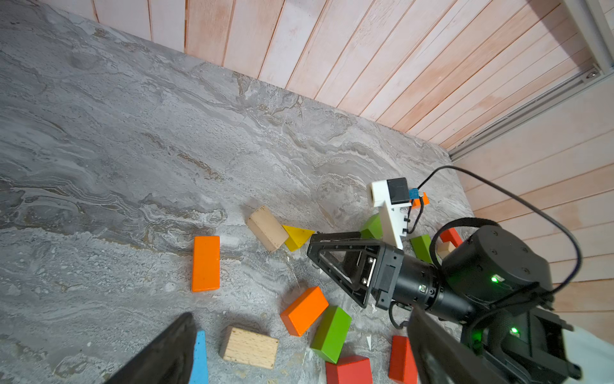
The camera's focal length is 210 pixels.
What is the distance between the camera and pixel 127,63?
0.329 m.
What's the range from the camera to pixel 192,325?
0.092 m.
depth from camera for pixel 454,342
0.069 m.
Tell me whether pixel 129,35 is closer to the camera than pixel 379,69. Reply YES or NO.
YES.
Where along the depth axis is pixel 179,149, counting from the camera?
0.316 m.
